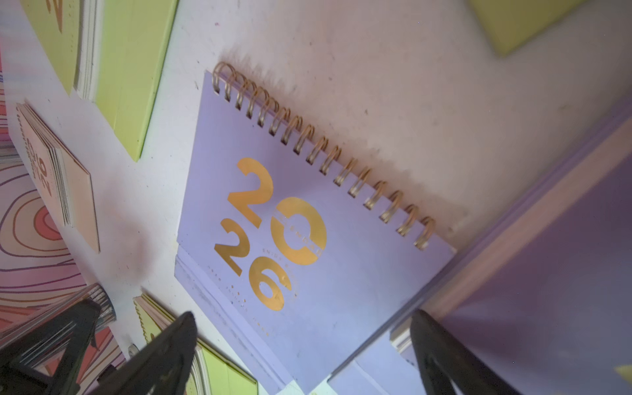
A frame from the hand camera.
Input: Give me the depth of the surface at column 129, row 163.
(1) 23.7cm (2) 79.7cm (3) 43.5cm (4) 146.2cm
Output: (1) 23.7cm
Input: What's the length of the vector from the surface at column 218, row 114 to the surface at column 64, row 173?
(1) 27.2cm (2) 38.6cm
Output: (2) 38.6cm
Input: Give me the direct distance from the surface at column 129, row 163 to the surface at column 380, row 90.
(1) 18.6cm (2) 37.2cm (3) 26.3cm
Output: (3) 26.3cm
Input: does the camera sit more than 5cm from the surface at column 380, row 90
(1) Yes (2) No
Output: (1) Yes
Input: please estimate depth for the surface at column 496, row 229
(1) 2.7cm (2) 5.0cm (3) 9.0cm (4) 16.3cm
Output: (3) 9.0cm
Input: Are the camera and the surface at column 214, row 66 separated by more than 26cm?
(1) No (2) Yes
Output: (1) No
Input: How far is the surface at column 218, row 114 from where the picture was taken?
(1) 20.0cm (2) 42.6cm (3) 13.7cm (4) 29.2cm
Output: (3) 13.7cm
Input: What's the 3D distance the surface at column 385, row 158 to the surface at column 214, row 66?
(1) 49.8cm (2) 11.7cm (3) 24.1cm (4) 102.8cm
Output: (2) 11.7cm
